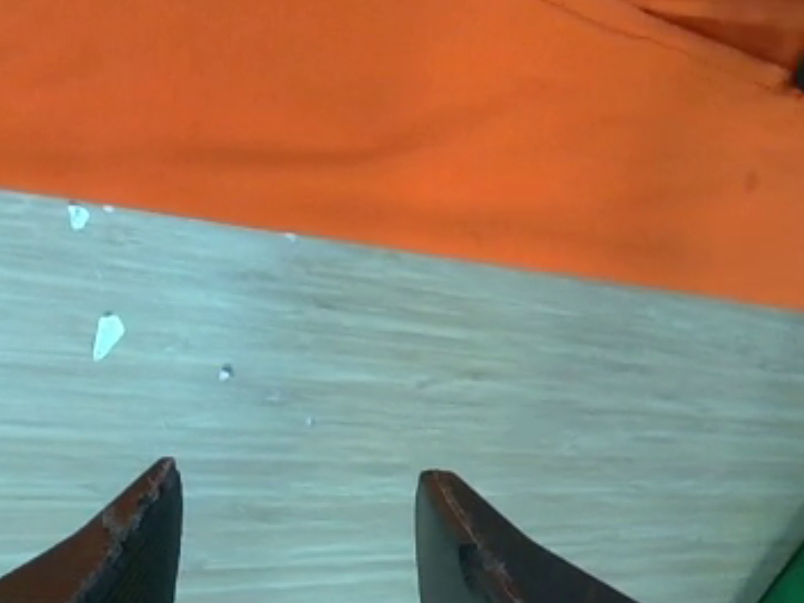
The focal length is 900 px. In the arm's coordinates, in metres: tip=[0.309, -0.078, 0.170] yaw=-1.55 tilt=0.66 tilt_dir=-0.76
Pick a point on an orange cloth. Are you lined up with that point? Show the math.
Orange cloth: at (476, 37)
Where the gripper would land if it went straight down: (63, 242)
Gap right in the picture ~ 0.145 m
Gap up in the picture ~ 0.055 m
Picture right, in the arm's axes = (cos(yaw), sin(yaw)) = (cos(-1.55), sin(-1.55)) = (0.021, -1.000)
Picture up, in the arm's axes = (-sin(yaw), cos(yaw)) = (1.000, 0.021)
Move = gap right * picture right + gap up * picture up = 0.145 * (0.021, -1.000) + 0.055 * (1.000, 0.021) = (0.058, -0.144) m
Goal = tip + move = (0.309, -0.078) + (0.058, -0.144) = (0.367, -0.222) m
Distance to move = sqrt(0.058**2 + (-0.144)**2) = 0.155 m
Lined up (within 0.02 m)? 0.155 >= 0.02, so no
